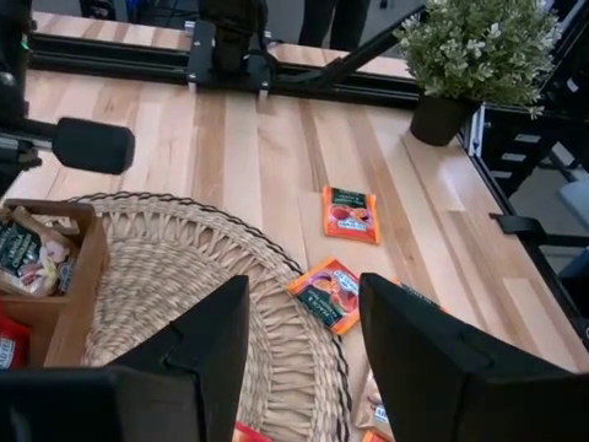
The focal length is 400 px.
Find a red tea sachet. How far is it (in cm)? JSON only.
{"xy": [349, 206], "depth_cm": 46.9}
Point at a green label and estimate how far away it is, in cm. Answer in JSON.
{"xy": [313, 296], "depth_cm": 36.9}
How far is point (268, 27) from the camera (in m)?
2.944
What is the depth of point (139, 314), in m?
0.336
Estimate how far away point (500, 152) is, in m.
0.722
